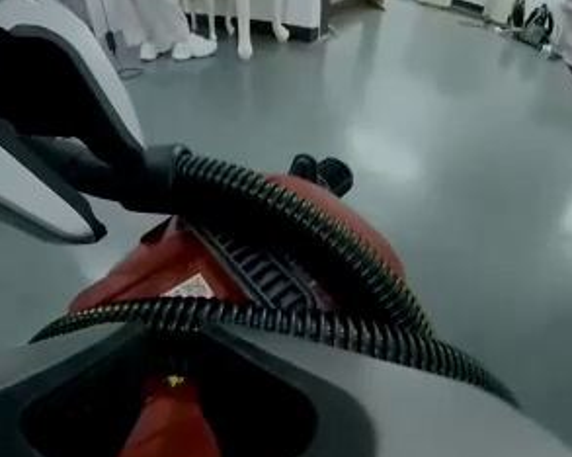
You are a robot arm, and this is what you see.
farther object (the point at [432, 290] | the point at [270, 45])	the point at [270, 45]
sensor-to-point at [424, 235] distance	0.84 meters
camera depth of the point at [317, 116]	1.19 meters
the point at [385, 188] distance from lens	0.95 meters
camera range to the point at [123, 141]	0.13 meters
lens-to-point at [311, 278] distance	0.18 meters
